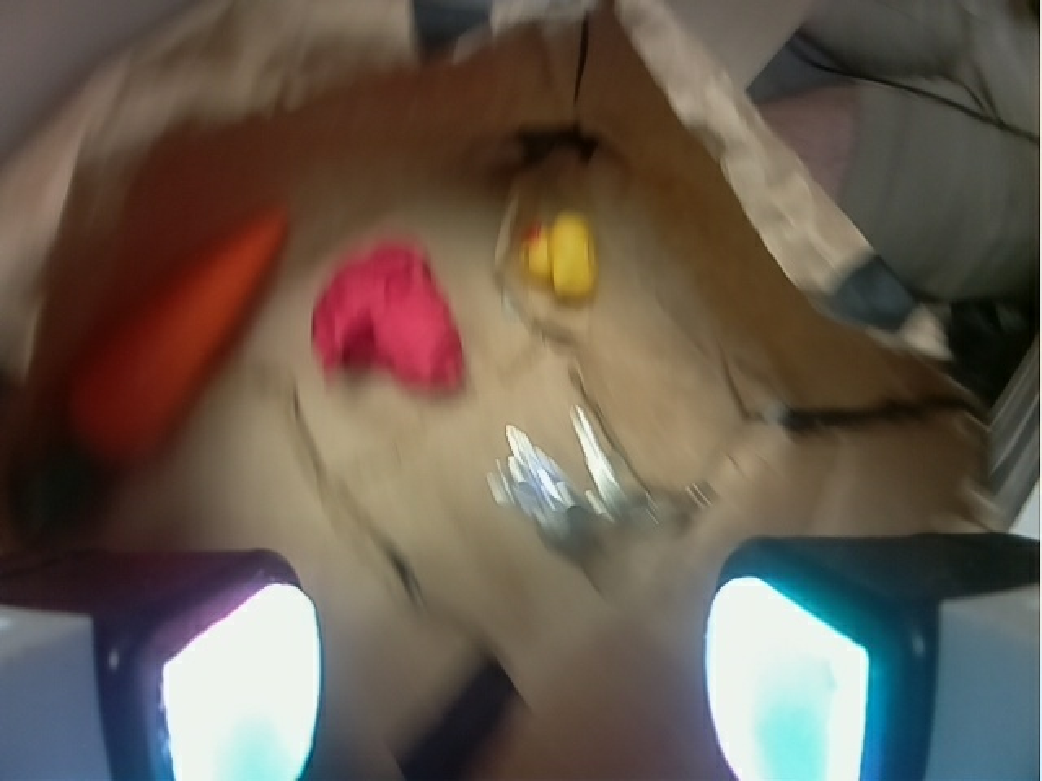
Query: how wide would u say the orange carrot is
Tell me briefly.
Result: The true width of the orange carrot is 3.1 centimeters.
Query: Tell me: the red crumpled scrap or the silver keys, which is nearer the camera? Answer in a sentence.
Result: Weighing the red crumpled scrap against the silver keys for camera distance, the nearer is the red crumpled scrap.
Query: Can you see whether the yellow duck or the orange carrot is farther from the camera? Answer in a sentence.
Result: Between the yellow duck and the orange carrot, the more distant from the lens is the yellow duck.
